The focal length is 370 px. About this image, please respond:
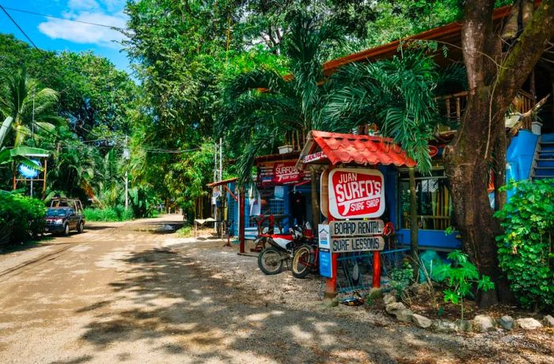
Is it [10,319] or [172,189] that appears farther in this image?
[172,189]

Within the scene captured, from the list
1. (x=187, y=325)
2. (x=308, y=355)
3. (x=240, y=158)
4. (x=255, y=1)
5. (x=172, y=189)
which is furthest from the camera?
(x=172, y=189)

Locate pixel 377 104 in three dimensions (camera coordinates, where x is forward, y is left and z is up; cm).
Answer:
(707, -192, 148)

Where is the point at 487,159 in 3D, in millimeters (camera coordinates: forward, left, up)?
(5676, -3214, 345)

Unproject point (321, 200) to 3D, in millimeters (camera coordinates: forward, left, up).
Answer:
(6199, -747, -311)

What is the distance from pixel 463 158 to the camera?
564 cm

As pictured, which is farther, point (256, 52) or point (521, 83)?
point (256, 52)

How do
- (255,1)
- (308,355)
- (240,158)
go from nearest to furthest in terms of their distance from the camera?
(308,355) → (240,158) → (255,1)

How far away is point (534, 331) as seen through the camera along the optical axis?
15.0 ft

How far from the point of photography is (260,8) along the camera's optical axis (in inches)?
531

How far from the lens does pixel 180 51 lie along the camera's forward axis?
830 inches

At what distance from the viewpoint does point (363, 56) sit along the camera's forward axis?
398 inches

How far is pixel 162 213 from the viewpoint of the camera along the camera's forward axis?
66750 mm

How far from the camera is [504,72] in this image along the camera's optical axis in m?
5.34

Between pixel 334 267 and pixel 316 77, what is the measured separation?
452 cm

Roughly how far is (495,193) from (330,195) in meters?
2.67

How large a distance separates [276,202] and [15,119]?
690 inches

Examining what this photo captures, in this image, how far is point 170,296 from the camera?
6.72m

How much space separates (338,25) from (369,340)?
697 centimetres

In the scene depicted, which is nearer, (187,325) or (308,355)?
(308,355)

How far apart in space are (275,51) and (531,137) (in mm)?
16945

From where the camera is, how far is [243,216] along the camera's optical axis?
42.3ft

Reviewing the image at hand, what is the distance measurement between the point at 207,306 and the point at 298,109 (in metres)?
4.88
